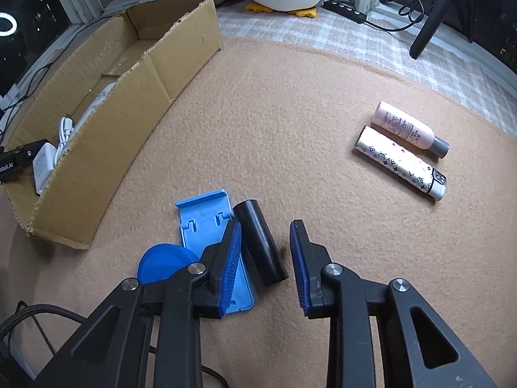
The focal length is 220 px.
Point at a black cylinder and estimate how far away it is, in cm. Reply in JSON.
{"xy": [259, 243], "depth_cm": 12.0}
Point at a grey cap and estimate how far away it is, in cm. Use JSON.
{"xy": [439, 147], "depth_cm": 13.9}
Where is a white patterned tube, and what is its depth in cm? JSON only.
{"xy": [401, 166], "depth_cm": 13.9}
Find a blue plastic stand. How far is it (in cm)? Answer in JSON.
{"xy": [205, 225], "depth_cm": 13.6}
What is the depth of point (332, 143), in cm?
16.2
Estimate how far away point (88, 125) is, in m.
0.11
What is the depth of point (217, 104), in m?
0.19
